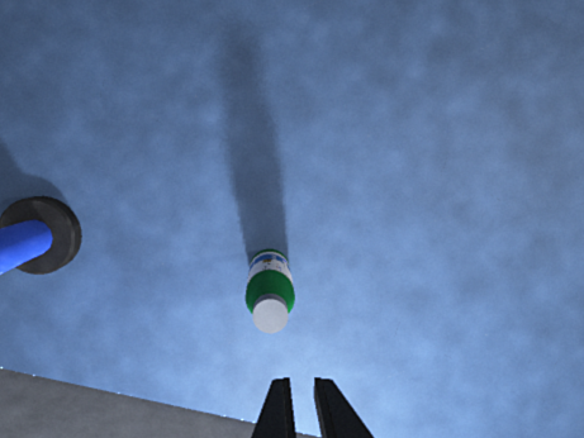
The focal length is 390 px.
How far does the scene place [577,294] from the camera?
1.622 feet

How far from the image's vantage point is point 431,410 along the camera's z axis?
0.509m

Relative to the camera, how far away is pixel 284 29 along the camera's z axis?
1.377ft

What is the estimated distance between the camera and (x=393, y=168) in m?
0.454

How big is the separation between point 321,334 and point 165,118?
1.034 ft

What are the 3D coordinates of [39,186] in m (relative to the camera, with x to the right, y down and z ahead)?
(-0.294, -0.038, 0.430)

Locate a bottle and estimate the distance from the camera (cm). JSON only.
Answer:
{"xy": [270, 290], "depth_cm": 34.7}

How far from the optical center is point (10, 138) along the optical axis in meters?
0.419

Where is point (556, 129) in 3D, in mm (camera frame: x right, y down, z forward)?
(294, -101, 459)

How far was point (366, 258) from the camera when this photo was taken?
1.544 feet

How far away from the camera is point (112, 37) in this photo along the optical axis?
408 mm

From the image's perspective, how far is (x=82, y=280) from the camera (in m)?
0.453
